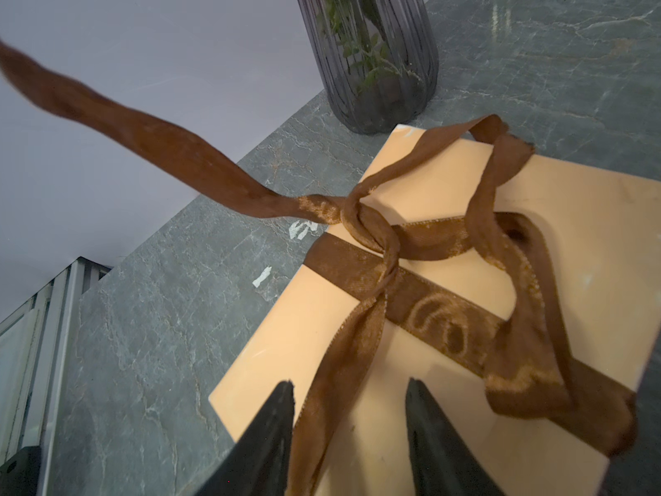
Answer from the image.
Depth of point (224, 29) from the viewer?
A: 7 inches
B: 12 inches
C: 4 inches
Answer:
B
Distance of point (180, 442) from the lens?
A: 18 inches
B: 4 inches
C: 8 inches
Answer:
C
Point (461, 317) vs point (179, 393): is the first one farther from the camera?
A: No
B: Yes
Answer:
A
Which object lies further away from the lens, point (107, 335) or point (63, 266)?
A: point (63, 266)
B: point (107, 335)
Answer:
A
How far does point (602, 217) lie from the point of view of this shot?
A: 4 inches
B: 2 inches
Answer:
A
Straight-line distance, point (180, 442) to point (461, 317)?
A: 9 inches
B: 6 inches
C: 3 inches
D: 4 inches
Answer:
A
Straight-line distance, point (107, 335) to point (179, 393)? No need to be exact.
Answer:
5 inches
